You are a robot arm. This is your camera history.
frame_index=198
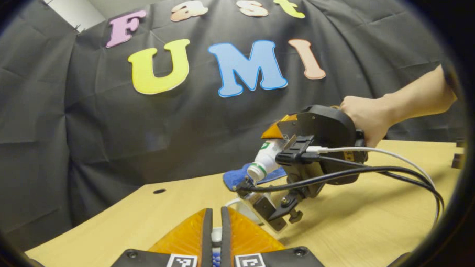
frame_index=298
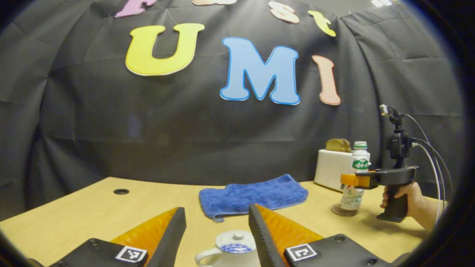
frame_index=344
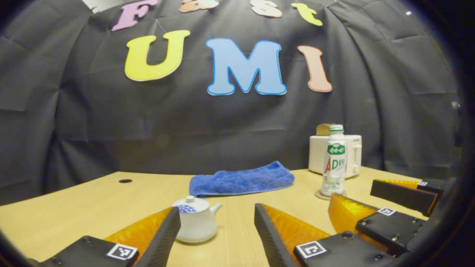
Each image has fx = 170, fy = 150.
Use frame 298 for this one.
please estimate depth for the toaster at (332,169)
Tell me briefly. About 0.579m from the camera.
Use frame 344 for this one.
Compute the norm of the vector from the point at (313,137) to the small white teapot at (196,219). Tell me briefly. approx 0.598m
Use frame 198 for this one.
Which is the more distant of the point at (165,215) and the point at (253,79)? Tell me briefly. The point at (253,79) lies farther out.
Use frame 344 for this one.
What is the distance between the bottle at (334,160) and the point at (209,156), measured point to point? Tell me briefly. They're about 0.494m apart.
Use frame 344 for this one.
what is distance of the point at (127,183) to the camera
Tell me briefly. Roughly 0.513m.
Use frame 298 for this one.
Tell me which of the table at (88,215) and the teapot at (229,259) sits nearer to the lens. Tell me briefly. The teapot is closest.
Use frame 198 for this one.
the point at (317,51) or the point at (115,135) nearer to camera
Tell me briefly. The point at (115,135) is nearer the lens.
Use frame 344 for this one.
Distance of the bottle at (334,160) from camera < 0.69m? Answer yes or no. yes
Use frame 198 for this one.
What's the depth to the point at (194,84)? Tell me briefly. It's 0.728m away.
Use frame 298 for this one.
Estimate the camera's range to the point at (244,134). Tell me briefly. Looks like 0.654m.
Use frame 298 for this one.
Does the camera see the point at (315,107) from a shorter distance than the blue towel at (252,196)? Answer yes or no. no
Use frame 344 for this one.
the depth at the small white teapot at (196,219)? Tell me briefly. 0.222m, roughly.
